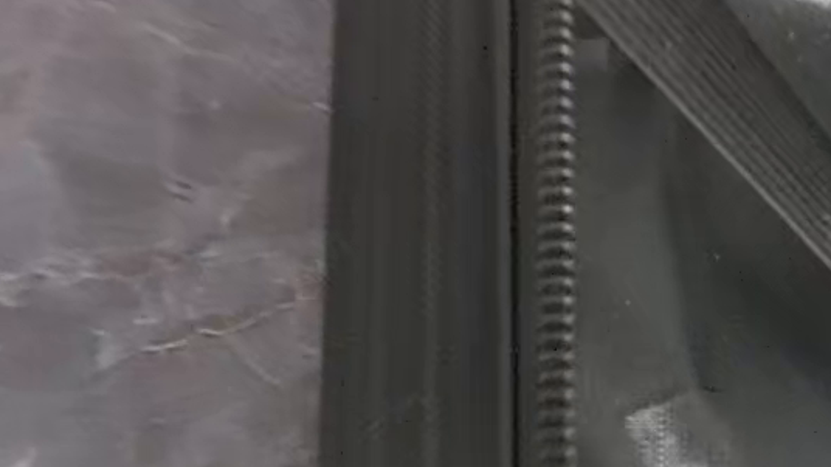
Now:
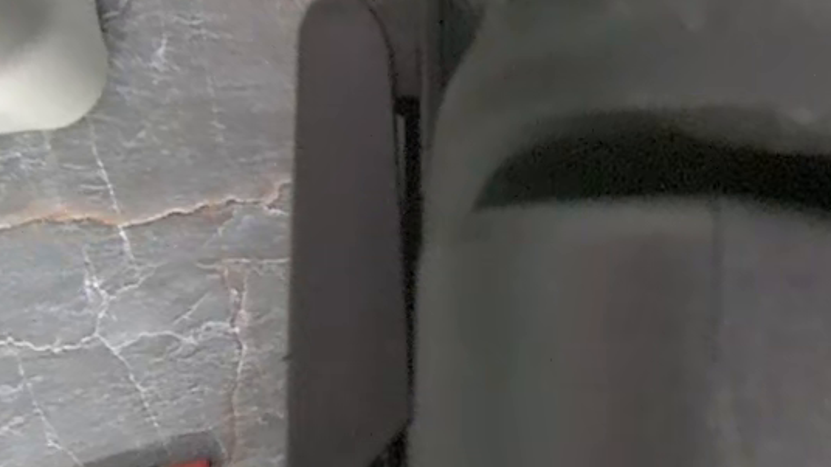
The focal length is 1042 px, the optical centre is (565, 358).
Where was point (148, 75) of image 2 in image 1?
out of view
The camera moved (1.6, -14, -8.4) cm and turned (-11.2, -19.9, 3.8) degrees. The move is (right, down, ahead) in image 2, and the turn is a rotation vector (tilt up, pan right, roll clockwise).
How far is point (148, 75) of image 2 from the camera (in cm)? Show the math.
In image 1: out of view, so can't triangulate
Depth by eye: about 25.0 cm
